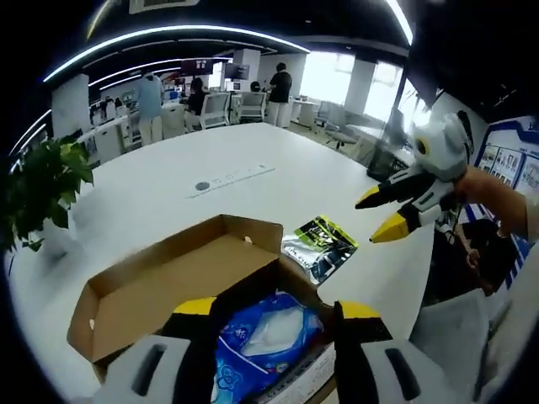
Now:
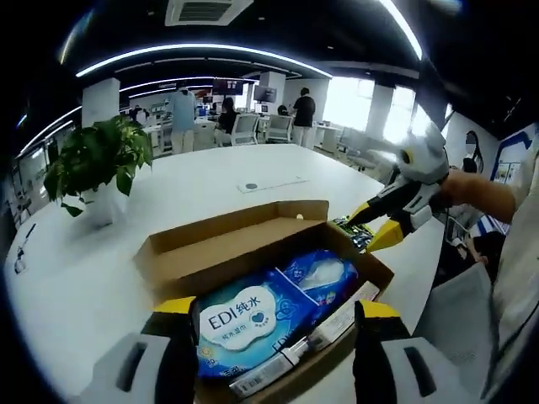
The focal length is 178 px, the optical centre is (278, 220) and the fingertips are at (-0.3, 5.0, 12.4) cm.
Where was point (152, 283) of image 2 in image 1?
[88, 358]
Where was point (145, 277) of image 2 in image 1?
[80, 351]
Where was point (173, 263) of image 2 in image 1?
[109, 323]
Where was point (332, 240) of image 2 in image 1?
[288, 282]
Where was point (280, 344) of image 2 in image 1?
out of view
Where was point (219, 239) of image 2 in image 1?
[161, 272]
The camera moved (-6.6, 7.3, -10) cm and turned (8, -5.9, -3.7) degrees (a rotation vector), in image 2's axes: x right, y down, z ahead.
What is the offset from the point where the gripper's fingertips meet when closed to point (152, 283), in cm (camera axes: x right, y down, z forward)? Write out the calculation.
Match in image 1: (88, 358)
Lens distortion: too large to triangulate
Depth by eye ~ 16.3 cm
Right of the camera ~ -15.0 cm
Down from the camera ~ 7.5 cm
Offset = (right, down, depth) - fingertips = (-15.0, 7.5, 16.3) - (-0.3, 5.0, 12.4) = (-14.7, 2.5, 3.9) cm
Is that point where the fingertips would close? no
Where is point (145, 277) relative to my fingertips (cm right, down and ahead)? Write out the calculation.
Match in image 1: (80, 351)
Lens distortion: too large to triangulate
Depth by eye ~ 15.5 cm
Right of the camera ~ -15.3 cm
Down from the camera ~ 6.6 cm
Offset = (right, down, depth) - fingertips = (-15.3, 6.6, 15.5) - (-0.3, 5.0, 12.4) = (-15.0, 1.6, 3.1) cm
Is that point where the fingertips would close? no
